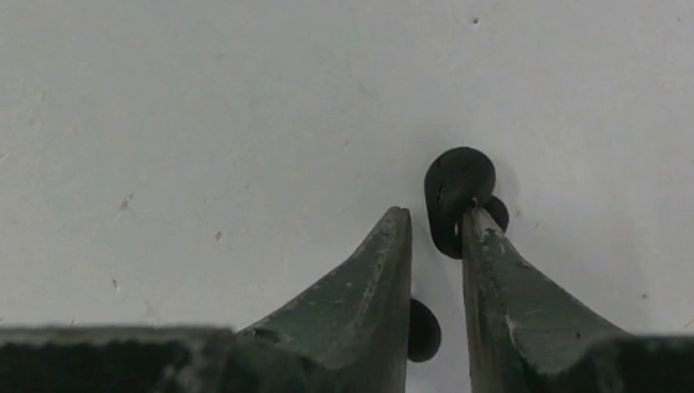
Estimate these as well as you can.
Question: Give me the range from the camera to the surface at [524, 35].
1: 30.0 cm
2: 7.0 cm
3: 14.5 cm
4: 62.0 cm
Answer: 3

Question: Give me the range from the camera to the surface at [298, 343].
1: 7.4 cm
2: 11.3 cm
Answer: 1

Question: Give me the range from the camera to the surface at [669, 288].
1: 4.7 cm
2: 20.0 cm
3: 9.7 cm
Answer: 2

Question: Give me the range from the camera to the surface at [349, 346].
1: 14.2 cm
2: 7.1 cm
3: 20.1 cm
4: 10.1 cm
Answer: 2

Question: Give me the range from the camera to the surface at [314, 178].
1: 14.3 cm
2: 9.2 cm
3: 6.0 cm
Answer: 1

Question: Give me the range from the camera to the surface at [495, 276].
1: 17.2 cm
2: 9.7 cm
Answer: 2

